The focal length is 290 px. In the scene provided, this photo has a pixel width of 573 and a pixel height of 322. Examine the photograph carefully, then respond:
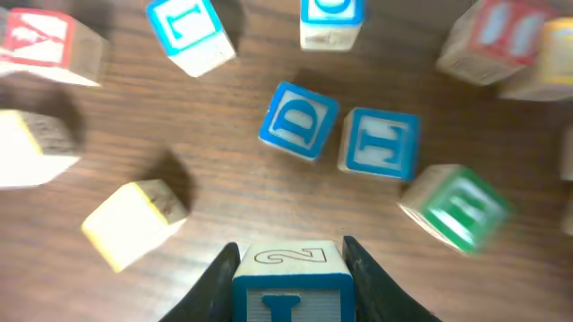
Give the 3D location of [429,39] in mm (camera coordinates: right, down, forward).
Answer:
(85, -70, 167)

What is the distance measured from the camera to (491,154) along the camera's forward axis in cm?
16.3

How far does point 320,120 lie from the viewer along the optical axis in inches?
5.47

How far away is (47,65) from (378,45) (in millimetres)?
179

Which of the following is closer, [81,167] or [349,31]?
[349,31]

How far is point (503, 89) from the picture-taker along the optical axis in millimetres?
159

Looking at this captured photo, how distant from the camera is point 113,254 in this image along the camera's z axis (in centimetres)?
14.3

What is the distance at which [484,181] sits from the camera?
0.163 meters

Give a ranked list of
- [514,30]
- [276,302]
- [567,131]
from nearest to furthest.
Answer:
[276,302]
[514,30]
[567,131]

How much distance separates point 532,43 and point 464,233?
95 mm

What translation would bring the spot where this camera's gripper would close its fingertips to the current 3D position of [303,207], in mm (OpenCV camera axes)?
(12, -7, 73)

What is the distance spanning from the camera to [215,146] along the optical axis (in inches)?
6.78

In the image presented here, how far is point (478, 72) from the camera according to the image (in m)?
0.153

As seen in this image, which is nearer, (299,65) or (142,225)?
(142,225)

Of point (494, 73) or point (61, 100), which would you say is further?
point (61, 100)

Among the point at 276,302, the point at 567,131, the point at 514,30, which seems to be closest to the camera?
the point at 276,302

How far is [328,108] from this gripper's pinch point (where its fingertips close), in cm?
7.7

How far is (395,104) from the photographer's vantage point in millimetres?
167

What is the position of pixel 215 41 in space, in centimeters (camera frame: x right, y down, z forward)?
(-3.5, -6.1, 15.0)

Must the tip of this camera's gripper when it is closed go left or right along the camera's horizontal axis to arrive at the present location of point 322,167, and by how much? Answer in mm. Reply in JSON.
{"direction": "right", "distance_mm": 23}

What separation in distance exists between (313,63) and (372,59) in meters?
0.034

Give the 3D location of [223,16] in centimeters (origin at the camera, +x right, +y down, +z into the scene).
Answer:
(-3.6, -8.7, 17.5)

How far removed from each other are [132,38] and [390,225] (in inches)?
7.52

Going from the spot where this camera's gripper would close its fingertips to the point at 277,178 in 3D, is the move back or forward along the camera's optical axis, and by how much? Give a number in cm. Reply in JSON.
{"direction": "forward", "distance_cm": 7.5}

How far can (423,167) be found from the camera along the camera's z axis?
165 millimetres

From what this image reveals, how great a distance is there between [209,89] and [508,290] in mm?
205

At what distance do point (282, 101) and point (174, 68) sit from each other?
3.12 inches
